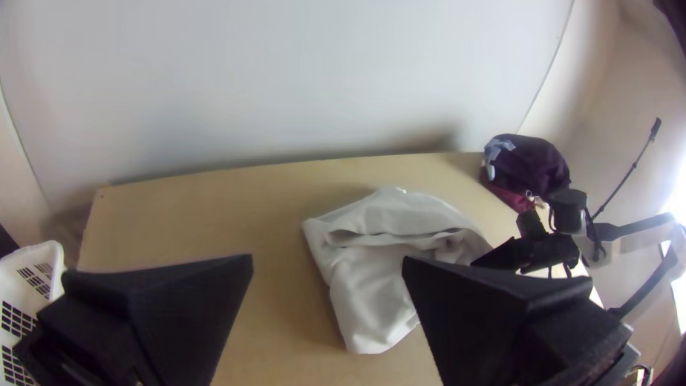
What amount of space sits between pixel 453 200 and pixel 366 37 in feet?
1.38

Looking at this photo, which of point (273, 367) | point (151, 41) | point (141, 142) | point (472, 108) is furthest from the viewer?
point (472, 108)

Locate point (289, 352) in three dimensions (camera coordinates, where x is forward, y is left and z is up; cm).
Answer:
(29.0, 6.8, -21.3)

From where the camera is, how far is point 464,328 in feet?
0.21

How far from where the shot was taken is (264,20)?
15.29 inches

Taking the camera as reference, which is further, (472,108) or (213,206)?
(472,108)

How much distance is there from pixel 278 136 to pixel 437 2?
0.52m

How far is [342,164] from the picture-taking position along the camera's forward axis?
1.888ft

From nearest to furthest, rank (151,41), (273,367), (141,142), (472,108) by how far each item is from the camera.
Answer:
1. (273,367)
2. (151,41)
3. (141,142)
4. (472,108)

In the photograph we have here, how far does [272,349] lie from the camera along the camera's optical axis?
287 mm

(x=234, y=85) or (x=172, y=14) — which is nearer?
(x=172, y=14)

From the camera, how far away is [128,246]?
325 millimetres

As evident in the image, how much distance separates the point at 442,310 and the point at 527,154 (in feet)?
2.38

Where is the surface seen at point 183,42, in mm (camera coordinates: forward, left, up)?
(352, 293, 287)

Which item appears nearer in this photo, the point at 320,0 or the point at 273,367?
the point at 273,367

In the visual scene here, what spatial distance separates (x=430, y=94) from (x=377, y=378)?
0.69 m

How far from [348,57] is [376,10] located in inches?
5.03

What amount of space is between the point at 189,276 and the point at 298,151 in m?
0.63

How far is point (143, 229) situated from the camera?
0.36 meters

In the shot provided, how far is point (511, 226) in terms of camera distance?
1.801ft

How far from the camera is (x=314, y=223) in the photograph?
429 mm

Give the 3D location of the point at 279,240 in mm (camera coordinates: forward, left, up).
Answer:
(411, 105, -78)

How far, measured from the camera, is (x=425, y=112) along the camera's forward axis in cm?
72.0
